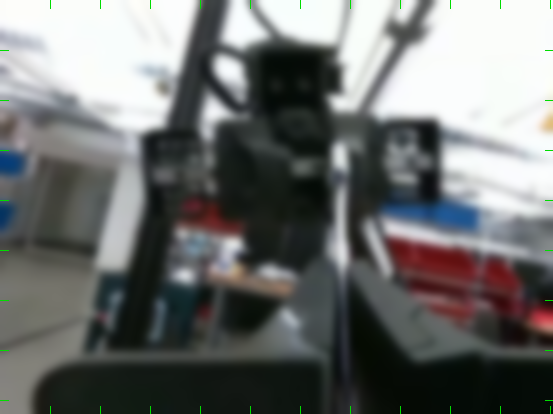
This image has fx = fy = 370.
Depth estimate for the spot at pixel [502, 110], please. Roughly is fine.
About 3.5 m
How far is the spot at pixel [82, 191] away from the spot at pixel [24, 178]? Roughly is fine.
About 1.5 m
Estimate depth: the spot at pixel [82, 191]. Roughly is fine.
About 5.4 m
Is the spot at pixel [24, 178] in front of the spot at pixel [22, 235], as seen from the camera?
Yes
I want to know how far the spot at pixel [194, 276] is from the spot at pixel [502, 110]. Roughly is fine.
About 3.3 m
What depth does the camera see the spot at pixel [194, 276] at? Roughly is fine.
About 2.3 m
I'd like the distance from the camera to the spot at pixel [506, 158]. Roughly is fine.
About 4.0 m
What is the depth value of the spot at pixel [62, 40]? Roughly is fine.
About 3.9 m
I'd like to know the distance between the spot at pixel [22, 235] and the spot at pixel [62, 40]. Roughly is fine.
About 2.9 m
